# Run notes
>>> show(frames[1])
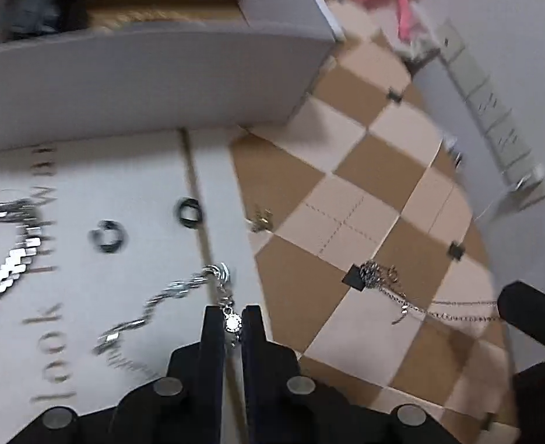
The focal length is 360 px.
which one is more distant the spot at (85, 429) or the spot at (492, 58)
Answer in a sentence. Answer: The spot at (492, 58) is more distant.
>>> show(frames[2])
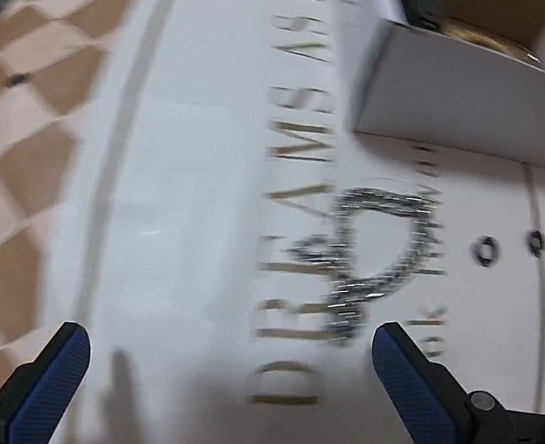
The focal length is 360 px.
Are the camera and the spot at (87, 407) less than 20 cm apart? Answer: yes
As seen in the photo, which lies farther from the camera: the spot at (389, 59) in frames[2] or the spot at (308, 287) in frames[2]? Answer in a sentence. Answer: The spot at (308, 287) in frames[2] is further away.
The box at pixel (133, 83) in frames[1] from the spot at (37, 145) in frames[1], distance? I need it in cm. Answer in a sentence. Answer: My estimate is 6.6 cm.
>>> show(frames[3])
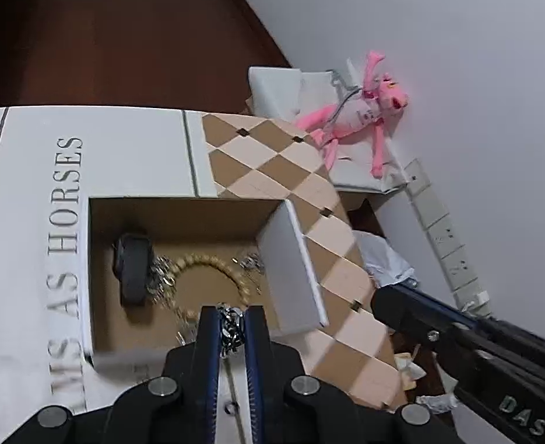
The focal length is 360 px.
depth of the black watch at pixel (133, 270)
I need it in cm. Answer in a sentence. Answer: The depth is 25.3 cm.
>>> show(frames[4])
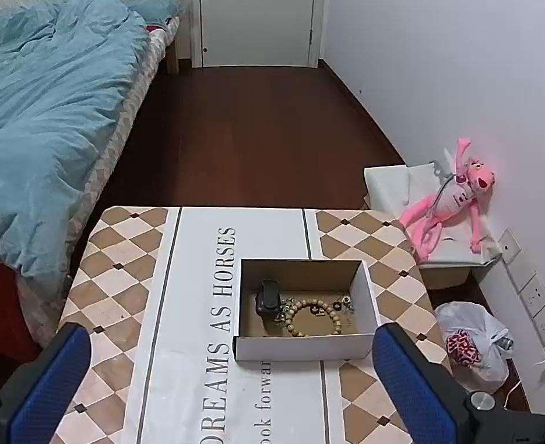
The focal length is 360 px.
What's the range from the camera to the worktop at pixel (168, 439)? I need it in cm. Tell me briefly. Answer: Somewhere near 35.4 cm.
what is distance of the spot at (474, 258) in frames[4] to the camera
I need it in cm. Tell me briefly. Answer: 95.9 cm from the camera.
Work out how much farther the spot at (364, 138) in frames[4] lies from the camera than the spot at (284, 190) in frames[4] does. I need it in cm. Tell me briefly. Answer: 36.8 cm, approximately.
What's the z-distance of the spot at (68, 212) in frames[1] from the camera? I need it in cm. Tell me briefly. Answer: Close to 14.7 cm.
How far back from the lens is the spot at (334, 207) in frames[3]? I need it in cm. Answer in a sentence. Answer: It's about 45.2 cm away.
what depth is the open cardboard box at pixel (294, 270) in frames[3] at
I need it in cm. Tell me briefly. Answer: Estimated at 31.3 cm.
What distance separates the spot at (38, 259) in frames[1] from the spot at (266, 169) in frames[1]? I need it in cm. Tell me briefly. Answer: Looks like 12.3 cm.
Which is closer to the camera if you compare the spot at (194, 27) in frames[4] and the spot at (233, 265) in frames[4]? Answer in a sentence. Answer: That's the spot at (233, 265) in frames[4].
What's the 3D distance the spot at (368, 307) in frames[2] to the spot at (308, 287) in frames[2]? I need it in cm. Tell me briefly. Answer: About 2.7 cm.
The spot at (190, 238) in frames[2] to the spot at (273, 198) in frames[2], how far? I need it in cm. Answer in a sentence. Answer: My estimate is 3.9 cm.
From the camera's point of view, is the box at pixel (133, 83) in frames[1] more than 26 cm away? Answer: no
